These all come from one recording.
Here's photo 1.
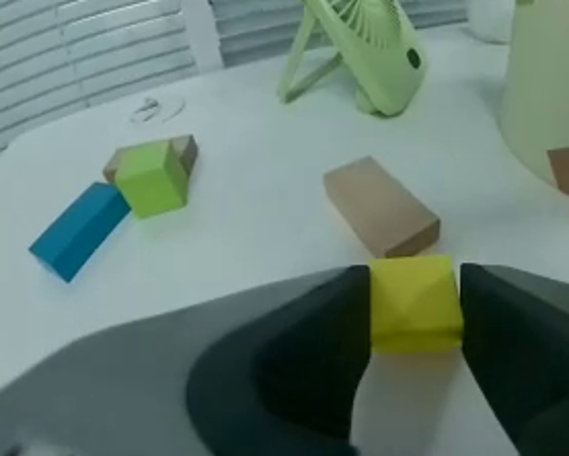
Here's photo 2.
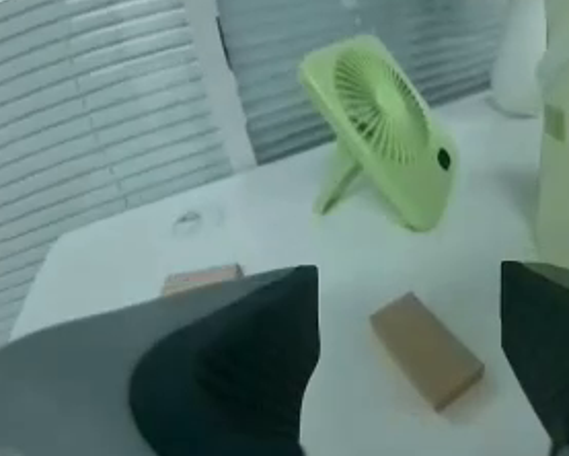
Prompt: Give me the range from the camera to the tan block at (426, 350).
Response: 15.5 cm

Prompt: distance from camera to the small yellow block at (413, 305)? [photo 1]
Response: 10.6 cm

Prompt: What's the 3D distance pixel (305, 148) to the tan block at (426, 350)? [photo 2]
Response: 33.7 cm

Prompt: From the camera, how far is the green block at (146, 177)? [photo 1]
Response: 18.1 cm

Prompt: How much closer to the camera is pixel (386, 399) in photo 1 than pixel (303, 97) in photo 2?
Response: 29.4 cm

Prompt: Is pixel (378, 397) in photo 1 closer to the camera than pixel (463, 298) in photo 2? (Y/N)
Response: Y

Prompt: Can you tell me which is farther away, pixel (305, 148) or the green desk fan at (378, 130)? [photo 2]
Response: pixel (305, 148)

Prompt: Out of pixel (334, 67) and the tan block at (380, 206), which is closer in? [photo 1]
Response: the tan block at (380, 206)

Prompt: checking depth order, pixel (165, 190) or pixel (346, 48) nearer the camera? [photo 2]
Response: pixel (346, 48)

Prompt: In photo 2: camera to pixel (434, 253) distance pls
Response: 21.3 cm

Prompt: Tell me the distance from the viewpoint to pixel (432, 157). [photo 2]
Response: 24.6 cm

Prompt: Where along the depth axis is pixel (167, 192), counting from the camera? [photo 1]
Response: 18.9 cm

